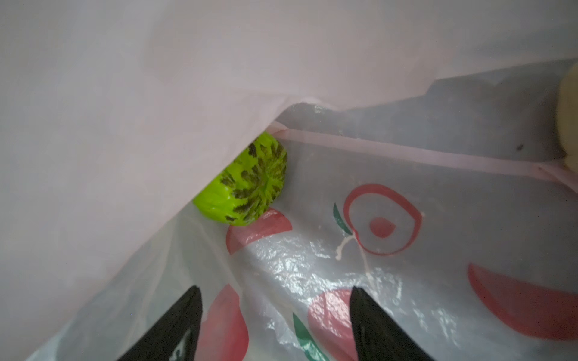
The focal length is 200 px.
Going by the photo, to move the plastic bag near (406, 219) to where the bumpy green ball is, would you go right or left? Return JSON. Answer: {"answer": "left"}
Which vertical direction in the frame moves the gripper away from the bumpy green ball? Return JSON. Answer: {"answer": "down"}
